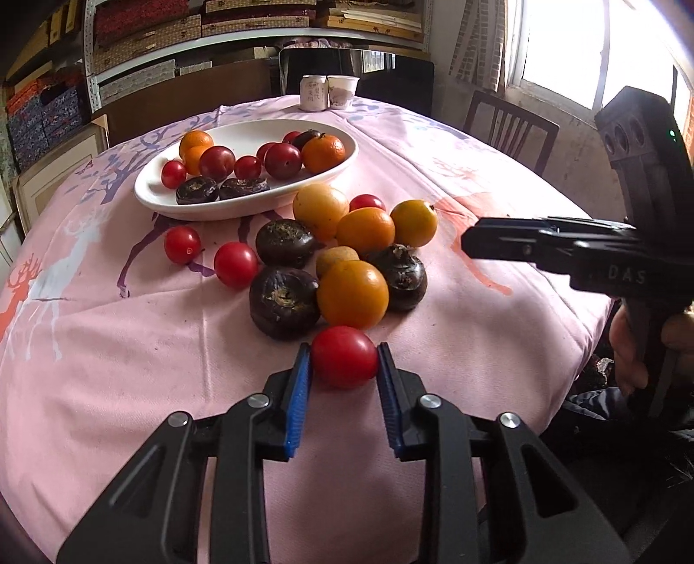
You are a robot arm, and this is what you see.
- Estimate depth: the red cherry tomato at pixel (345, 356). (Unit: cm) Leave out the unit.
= 10.8
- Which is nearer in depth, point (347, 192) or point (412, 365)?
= point (412, 365)
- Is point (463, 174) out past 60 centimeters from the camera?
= No
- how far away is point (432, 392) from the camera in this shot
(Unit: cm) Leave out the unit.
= 11.8
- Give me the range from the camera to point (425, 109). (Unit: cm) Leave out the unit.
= 135.0
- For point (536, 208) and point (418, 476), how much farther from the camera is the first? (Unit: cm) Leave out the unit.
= 18.5
